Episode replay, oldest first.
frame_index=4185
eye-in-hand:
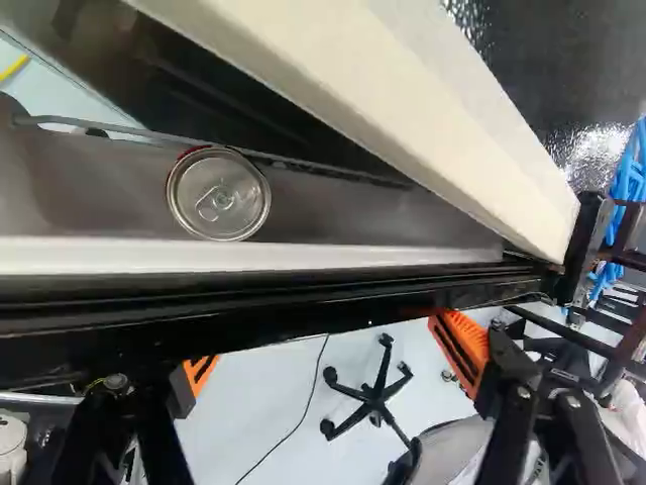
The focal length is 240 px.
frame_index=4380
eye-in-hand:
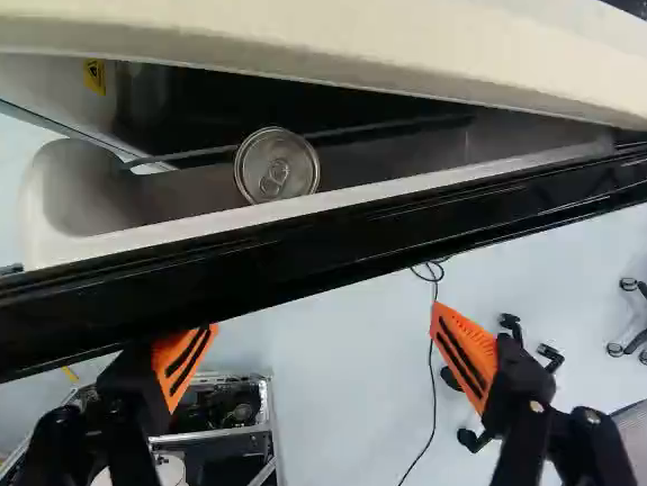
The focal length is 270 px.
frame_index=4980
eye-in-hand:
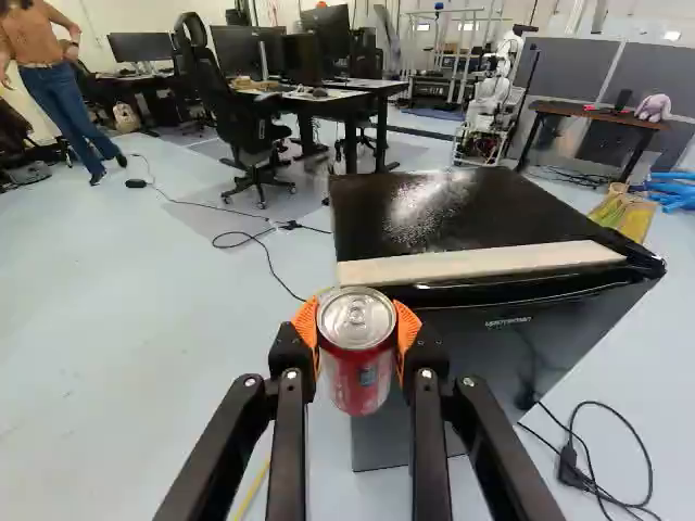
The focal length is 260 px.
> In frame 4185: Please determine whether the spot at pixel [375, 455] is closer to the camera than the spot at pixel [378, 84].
No.
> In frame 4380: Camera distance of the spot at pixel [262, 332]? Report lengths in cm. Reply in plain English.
The estimated depth of the spot at pixel [262, 332] from the camera is 93 cm.
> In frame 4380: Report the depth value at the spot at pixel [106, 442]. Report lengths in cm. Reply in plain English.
Along the camera's viewing axis, the spot at pixel [106, 442] is 9 cm out.
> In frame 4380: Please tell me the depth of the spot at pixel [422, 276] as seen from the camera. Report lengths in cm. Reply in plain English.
Along the camera's viewing axis, the spot at pixel [422, 276] is 108 cm out.
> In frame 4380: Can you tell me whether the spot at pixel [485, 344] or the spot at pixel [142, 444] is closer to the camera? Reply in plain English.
Looking at the spot at pixel [485, 344] and the spot at pixel [142, 444], the camera sits closer to the spot at pixel [142, 444].
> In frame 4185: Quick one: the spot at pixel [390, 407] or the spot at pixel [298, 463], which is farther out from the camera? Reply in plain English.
Of the two, the spot at pixel [298, 463] and the spot at pixel [390, 407], the farther is the spot at pixel [390, 407].
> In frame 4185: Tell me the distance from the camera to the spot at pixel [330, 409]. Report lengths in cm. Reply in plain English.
The camera sees the spot at pixel [330, 409] at a depth of 137 cm.
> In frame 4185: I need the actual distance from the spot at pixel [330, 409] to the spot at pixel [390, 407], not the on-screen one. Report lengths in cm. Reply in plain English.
A string stretched from the spot at pixel [330, 409] to the spot at pixel [390, 407] would measure 52 cm.
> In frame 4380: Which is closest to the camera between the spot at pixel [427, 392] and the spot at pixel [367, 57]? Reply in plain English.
Between the spot at pixel [427, 392] and the spot at pixel [367, 57], the one that comes first in depth is the spot at pixel [367, 57].
